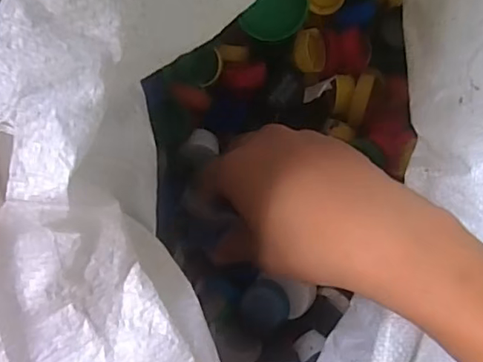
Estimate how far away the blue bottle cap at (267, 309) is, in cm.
34.3
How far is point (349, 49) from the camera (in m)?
0.392
